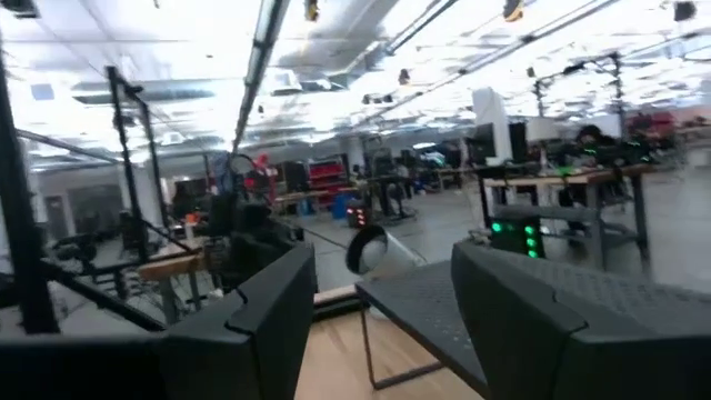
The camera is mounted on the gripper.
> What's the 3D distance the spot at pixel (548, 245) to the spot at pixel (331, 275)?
Best guess: 2.20 m.
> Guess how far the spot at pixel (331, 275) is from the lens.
The camera is 3.73 m from the spot at pixel (331, 275).
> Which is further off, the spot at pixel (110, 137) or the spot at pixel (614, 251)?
The farther one is the spot at pixel (110, 137).
